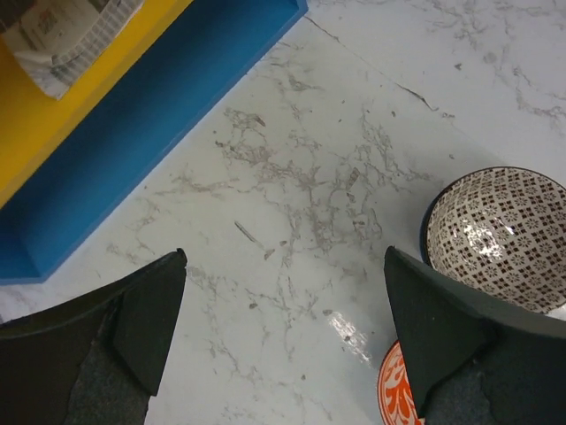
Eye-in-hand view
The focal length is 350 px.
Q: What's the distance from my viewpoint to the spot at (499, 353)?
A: 6.8 centimetres.
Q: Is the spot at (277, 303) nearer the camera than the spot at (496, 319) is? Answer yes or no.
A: No.
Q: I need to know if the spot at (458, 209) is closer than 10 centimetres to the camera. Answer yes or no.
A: No.
